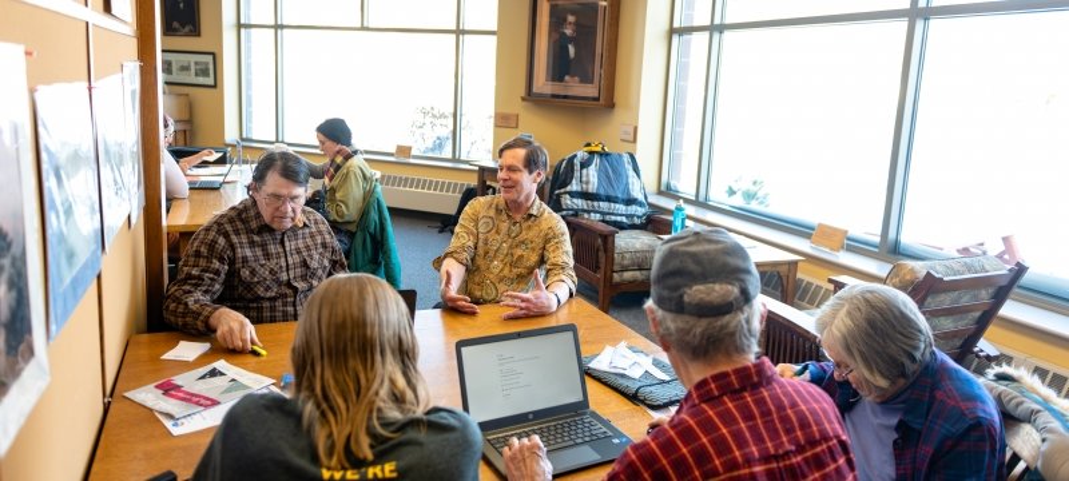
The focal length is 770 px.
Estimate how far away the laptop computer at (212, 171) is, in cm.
435.2
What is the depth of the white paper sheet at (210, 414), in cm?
156.4
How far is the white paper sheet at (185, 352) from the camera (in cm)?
193.4
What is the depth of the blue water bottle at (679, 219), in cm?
453.5
